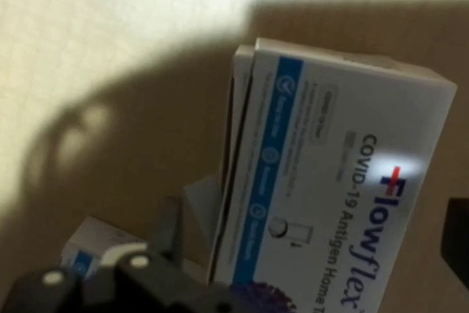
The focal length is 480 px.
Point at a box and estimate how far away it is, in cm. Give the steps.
Pixel: (341, 114)
Opposite edges: (225, 171), (415, 199)
Size in pixels = √((415 - 225)² + (199 - 171)²) = 192 px
Real size ≈ 6.5 cm
Distance from the camera = focal length · real size / size in pixels = 480 · 6.5 / 192 = 16.2 cm
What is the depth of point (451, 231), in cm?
15.4
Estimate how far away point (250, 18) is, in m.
0.208
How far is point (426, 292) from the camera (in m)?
0.243
